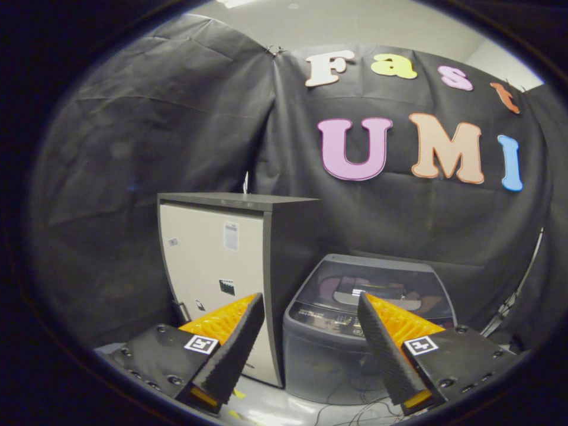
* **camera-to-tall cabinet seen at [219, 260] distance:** 0.341m
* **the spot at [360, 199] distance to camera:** 0.715m
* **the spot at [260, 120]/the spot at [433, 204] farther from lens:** The spot at [260, 120]
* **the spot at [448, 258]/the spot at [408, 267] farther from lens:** The spot at [448, 258]
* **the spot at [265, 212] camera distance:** 0.295m
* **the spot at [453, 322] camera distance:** 0.189m
